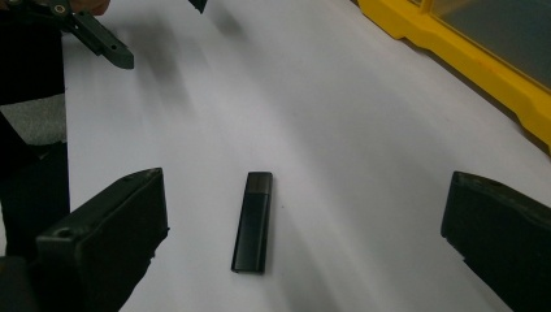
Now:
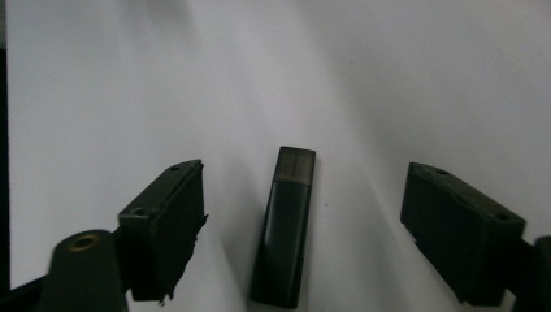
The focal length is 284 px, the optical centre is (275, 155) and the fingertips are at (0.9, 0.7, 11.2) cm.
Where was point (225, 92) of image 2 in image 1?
[211, 143]
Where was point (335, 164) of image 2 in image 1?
[287, 179]
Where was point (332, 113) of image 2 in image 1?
[282, 147]
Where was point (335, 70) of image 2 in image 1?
[284, 120]
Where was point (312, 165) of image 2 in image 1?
[270, 181]
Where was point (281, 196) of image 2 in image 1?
[250, 203]
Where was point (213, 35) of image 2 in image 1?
[202, 104]
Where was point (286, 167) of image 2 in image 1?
[252, 184]
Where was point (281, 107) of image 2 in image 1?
[248, 148]
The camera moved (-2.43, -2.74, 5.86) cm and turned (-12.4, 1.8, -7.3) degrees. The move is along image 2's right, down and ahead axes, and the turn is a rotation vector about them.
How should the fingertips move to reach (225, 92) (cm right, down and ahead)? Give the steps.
Match in image 1: (211, 143)
Lens distortion: small
With the camera's turn undone = (211, 143) rotated by (12.4, -1.8, 7.3) degrees = (205, 71)
Shift in y = 71 - 92 = -21 px
Pixels from centre = 71 - 155 = -84 px
Depth = (focal length · move down - pixels from centre · move ahead) / shift = (284 · (-2.74) - (-84) · 5.86) / (-21) = (-778.16 - (-492.24)) / (-21) = -285.92 / (-21) = 13.6 cm
Right of the camera = (x - centre x) · depth / focal length = (225 - 275) · 13.6 / 284 = -2.4 cm
Down from the camera = (y - centre y) · depth / focal length = (92 - 155) · 13.6 / 284 = -3.0 cm
From the fingertips = (right, down, depth) - fingertips = (-2.4, -3.0, 13.6) - (0.9, 0.7, 11.2) = (-3.3, -3.7, 2.4) cm
Between the fingers? no
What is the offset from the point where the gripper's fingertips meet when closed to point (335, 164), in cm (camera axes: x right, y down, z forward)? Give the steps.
Match in image 1: (287, 179)
Lens distortion: small
With the camera's turn undone = (287, 179) rotated by (12.4, -1.8, 7.3) degrees = (279, 118)
Shift in x = 279 - 335 = -56 px
Pixels from centre = 279 - 275 = 4 px
Depth = (focal length · move right - pixels from centre · move ahead) / shift = (284 · (-2.43) - 4 · 5.86) / (-56) = (-690.12 - 23.44) / (-56) = -713.56 / (-56) = 12.7 cm
Right of the camera = (x - centre x) · depth / focal length = (335 - 275) · 12.7 / 284 = 2.7 cm
Down from the camera = (y - centre y) · depth / focal length = (164 - 155) · 12.7 / 284 = 0.4 cm
From the fingertips = (right, down, depth) - fingertips = (2.7, 0.4, 12.7) - (0.9, 0.7, 11.2) = (1.8, -0.3, 1.5) cm
Between the fingers? maybe
